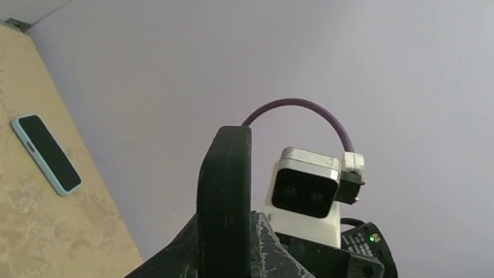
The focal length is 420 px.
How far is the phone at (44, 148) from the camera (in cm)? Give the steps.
Real span ≈ 15.2 cm
Edge pixels: (21, 115), (73, 190)
Span in pixels = sqrt((73 - 21)^2 + (190 - 115)^2) = 91 px
Depth = focal length * real span / span in pixels = 420 * 15.2 / 91 = 70.2 cm
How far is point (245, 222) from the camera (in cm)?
9.7
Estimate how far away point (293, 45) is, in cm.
83.0
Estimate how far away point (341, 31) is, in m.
0.818
